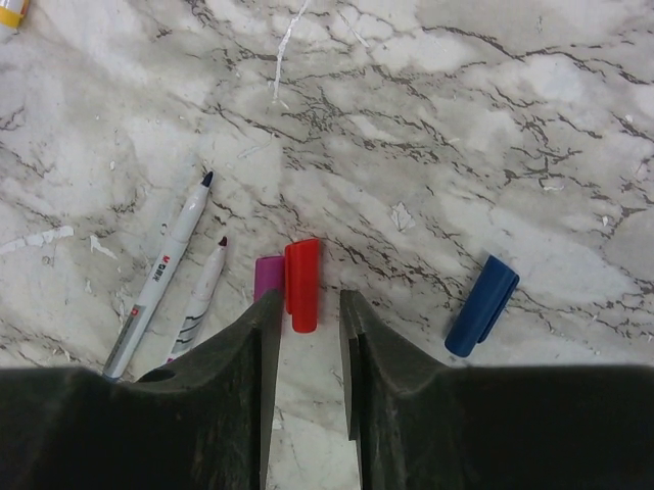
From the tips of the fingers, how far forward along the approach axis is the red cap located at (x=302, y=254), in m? 0.023 m
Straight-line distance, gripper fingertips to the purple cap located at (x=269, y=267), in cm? 3.2 cm
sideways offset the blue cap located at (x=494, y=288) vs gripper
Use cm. 6.9 cm right
